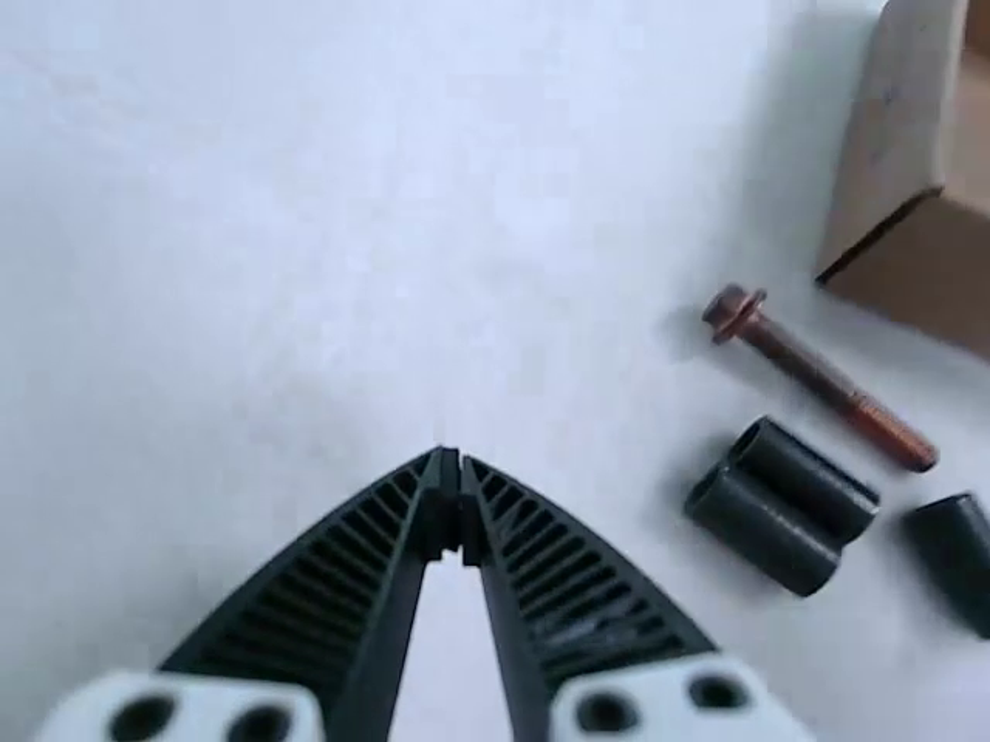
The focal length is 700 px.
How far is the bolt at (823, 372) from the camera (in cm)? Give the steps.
Physical size: about 7.1 cm
Edges: (713, 299), (933, 445)
Size in the image = sqrt((933 - 713)^2 + (445 - 299)^2) = 264 px
Depth = focal length * physical size / size in the image = 700 * 7.1 / 264 = 18.8 cm
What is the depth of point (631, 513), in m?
0.18
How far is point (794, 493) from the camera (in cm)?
17.0
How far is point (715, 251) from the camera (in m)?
0.21
